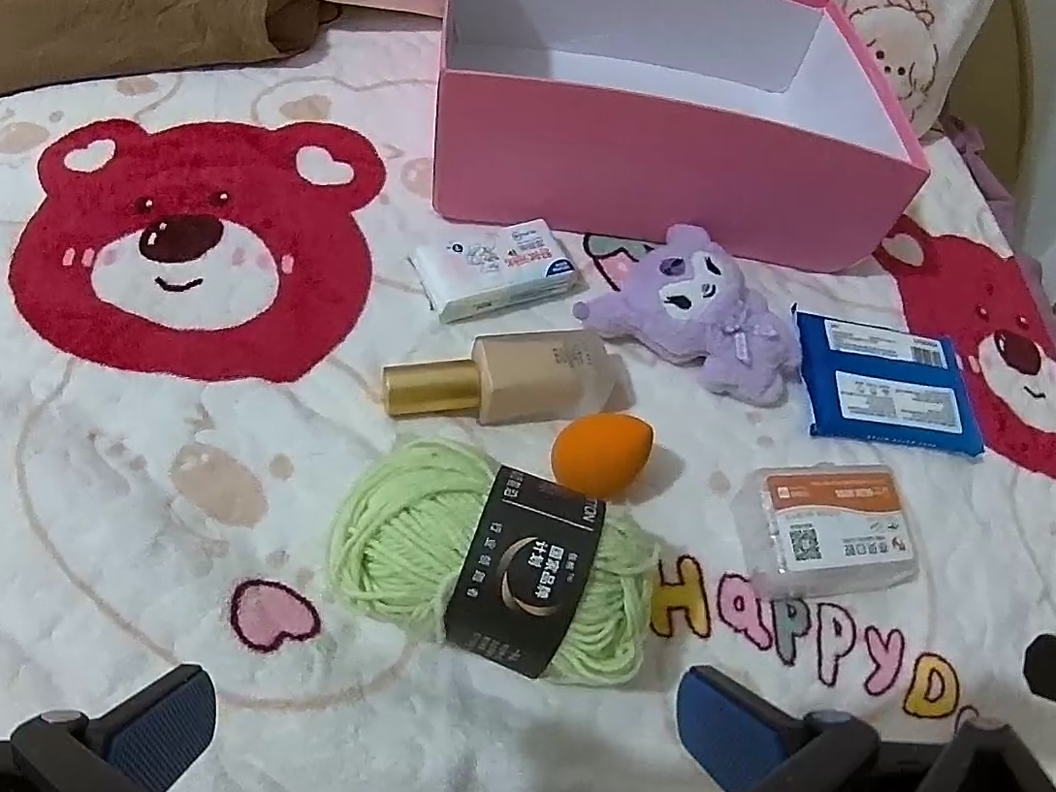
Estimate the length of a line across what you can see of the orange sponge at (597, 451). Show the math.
Physical size ~ 4.2 cm
Edges: (556, 437), (644, 467)
Size in the image = sqrt((644 - 556)**2 + (467 - 437)**2) = 93 px
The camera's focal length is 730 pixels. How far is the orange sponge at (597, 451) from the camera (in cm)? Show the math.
Depth = focal length * physical size / size in the image = 730 * 4.2 / 93 = 33.0 cm
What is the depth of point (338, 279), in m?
0.39
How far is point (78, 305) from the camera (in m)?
0.36
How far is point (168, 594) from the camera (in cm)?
30.2
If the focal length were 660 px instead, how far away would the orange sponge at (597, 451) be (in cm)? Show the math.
Depth = focal length * physical size / size in the image = 660 * 4.2 / 93 = 29.8 cm
